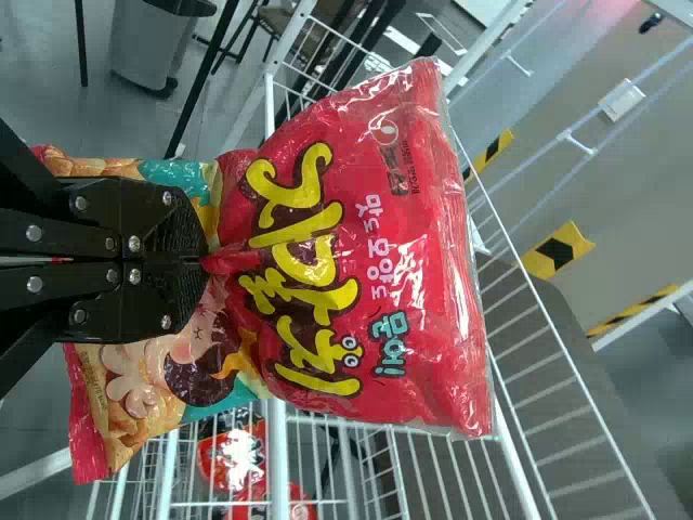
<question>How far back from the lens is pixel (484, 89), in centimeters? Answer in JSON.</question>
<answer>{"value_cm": 221.9}</answer>
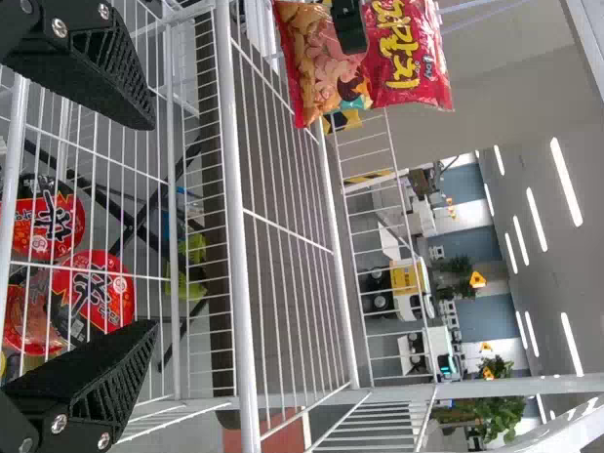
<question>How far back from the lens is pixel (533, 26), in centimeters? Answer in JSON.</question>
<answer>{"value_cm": 145.8}</answer>
